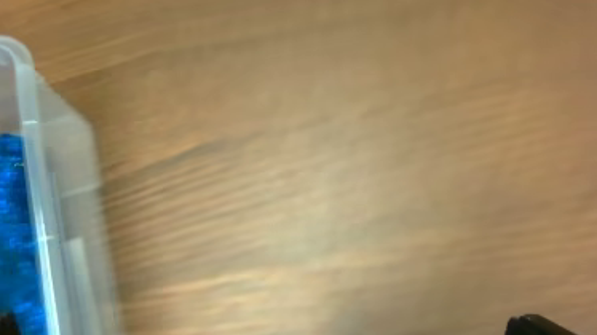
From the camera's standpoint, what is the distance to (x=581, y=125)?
1.434ft

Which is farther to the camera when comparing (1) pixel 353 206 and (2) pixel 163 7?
(2) pixel 163 7

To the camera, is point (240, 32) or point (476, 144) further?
point (240, 32)

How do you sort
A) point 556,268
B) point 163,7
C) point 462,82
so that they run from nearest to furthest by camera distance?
point 556,268, point 462,82, point 163,7

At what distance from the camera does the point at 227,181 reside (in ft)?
1.490

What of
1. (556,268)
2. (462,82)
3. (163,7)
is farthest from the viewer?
(163,7)

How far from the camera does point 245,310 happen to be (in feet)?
1.415

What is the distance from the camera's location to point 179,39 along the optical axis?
0.487 meters

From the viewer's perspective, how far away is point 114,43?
492 millimetres

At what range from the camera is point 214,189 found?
1.490 feet

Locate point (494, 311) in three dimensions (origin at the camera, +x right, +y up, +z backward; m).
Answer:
(0.150, -0.111, -0.414)

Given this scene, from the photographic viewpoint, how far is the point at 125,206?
458 mm

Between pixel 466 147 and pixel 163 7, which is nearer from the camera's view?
pixel 466 147

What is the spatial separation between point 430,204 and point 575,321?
0.135m

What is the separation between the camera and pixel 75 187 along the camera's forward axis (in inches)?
17.54

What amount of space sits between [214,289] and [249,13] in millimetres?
255

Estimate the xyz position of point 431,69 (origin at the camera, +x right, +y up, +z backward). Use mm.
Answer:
(115, 86, -458)

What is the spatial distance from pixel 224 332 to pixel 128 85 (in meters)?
0.243

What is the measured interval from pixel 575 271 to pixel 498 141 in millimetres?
115

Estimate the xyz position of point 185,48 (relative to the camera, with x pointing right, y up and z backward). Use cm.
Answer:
(-10.8, 11.3, -48.4)

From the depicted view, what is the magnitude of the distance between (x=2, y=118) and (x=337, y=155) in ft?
0.956

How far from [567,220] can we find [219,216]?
0.921 feet

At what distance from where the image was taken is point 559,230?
42.2cm
